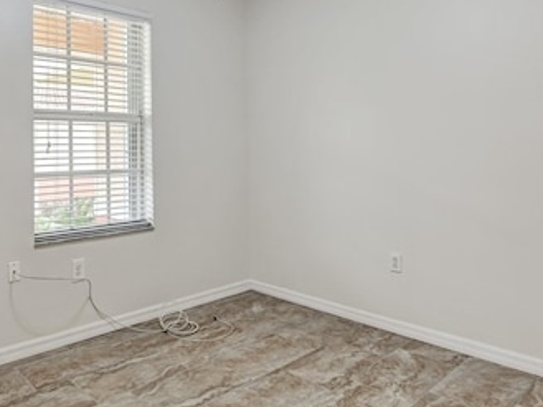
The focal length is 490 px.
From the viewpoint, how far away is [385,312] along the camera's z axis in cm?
336

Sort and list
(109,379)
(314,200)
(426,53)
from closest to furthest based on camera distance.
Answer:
(109,379)
(426,53)
(314,200)

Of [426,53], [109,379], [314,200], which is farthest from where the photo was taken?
[314,200]

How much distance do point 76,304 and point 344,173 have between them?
1.93 metres

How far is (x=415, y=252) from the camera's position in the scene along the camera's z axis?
3200 mm

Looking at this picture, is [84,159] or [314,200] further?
[314,200]

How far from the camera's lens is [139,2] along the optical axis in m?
2.97

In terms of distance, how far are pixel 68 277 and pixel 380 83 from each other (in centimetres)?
227

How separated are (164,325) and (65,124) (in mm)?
1430

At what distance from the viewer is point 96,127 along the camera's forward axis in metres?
2.89

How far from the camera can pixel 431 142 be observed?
3.06 meters

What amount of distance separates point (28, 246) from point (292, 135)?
2.01 m

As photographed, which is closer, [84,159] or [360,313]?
[84,159]

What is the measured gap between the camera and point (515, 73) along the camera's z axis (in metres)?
2.73

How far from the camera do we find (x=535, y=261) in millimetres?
2813

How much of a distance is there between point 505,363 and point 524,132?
120cm

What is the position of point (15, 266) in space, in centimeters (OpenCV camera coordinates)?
(-140, 35, 249)

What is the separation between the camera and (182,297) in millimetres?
3486

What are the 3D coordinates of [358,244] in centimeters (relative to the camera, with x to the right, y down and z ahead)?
(54, 25, 343)

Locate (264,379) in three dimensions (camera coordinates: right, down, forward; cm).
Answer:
(-6, 86, 257)

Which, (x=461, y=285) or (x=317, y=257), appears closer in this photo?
(x=461, y=285)

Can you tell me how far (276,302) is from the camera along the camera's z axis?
3.78 metres

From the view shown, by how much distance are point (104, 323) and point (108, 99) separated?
1.41 m
